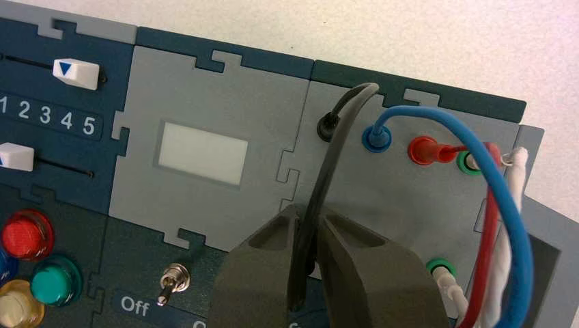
If you stood facing the lens, would the red plug at [429, 152] be on your right compared to the toggle switch at [75, 72]?
No
Which of the red plug at [429, 152] or the toggle switch at [75, 72] does not have the other one to its left, from the camera's view?
The toggle switch
